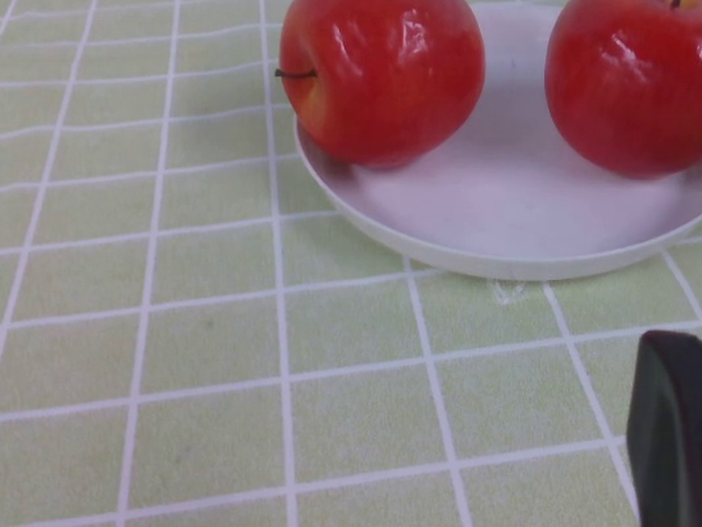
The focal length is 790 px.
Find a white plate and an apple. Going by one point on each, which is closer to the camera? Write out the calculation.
White plate: pixel (502, 204), depth ≈ 31.8 cm
Apple: pixel (380, 70), depth ≈ 28.1 cm
Compare the depths: 28.1 < 31.8
Closer: apple
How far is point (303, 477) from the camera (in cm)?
23.6
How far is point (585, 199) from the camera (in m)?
0.319
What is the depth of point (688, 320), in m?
0.275
